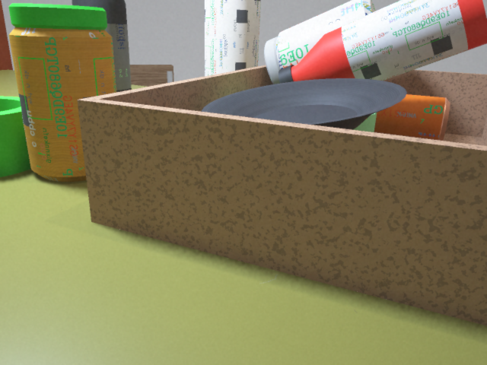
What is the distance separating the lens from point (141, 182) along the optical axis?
8.65 inches

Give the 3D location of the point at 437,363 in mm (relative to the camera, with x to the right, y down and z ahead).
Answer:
(73, 68, 149)

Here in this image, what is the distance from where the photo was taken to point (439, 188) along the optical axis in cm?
15.9

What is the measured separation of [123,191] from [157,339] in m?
0.097

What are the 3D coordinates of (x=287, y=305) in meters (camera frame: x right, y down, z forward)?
(0.020, 0.055, 0.177)

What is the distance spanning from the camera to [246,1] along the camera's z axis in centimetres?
51.1

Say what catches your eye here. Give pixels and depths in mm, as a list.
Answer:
- bottle [394, 41]: 321 mm

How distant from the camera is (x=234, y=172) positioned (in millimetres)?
194

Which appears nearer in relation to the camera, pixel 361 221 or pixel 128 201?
pixel 361 221

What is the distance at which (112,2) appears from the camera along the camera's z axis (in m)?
0.450

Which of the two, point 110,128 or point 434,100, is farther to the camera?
point 434,100

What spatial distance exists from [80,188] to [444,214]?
24.3 cm

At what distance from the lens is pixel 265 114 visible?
1.018 ft

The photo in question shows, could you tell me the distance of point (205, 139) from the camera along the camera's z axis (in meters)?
0.195

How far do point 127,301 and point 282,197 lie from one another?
0.277ft

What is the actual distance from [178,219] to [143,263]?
0.030m

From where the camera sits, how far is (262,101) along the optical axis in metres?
0.326

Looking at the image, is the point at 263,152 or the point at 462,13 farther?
the point at 462,13
